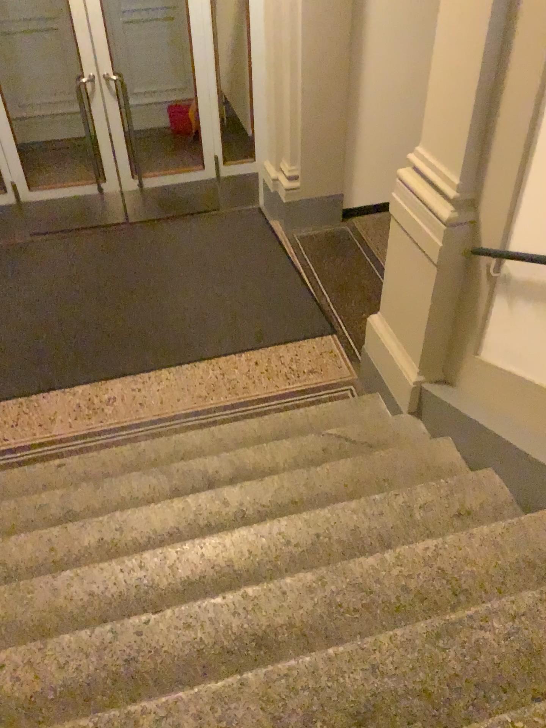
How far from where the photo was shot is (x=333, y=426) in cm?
322

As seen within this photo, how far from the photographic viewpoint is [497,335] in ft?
8.53

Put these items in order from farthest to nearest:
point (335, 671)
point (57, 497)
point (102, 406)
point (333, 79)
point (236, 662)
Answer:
point (333, 79)
point (102, 406)
point (57, 497)
point (236, 662)
point (335, 671)

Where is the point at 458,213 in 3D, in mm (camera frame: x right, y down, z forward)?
(789, -606, 2561)

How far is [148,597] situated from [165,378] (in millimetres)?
1934

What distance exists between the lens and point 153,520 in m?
2.59

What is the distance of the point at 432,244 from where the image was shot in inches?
108

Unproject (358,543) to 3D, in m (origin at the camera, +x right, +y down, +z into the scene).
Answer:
(0.33, 0.70, 2.28)

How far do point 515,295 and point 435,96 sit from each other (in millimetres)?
891

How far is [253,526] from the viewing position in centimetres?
243

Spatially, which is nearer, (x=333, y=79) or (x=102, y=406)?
(x=102, y=406)

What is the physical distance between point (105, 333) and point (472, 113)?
2855 millimetres

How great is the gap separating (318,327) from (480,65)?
89.0 inches

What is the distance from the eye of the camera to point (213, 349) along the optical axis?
4102 mm

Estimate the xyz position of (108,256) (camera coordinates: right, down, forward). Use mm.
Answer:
(-1352, -828, 4992)

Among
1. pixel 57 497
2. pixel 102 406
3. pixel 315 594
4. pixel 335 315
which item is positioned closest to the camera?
pixel 315 594

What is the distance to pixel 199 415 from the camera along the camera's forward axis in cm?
361

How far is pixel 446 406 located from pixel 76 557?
1743 millimetres

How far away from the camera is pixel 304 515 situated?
2.46 meters

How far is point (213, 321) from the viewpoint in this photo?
14.2 ft

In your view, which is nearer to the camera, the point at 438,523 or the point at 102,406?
the point at 438,523

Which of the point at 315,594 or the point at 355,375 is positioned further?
the point at 355,375

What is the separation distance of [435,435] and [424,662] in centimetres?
143
